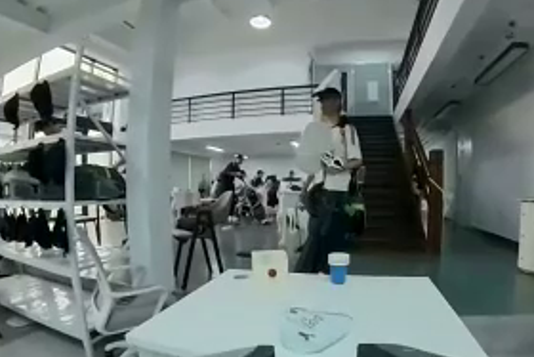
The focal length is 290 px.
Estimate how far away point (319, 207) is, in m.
2.233
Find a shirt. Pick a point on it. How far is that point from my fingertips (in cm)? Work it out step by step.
Where the fingertips would meet: pixel (329, 337), depth ≈ 11.0 cm
Shirt: pixel (319, 138), depth ≈ 218.0 cm
Ahead = object depth - fingertip depth = 218.0 - 11.0 = 207.0 cm
Right of the fingertips ≈ 6.7 cm
Down from the fingertips ≈ -56.7 cm
Straight-line distance = √(ahead² + right² + down²) = √(207.0² + 6.7² + (-56.7)²) = 214.7 cm
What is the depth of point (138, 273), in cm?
187.1
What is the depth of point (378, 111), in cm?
600.4
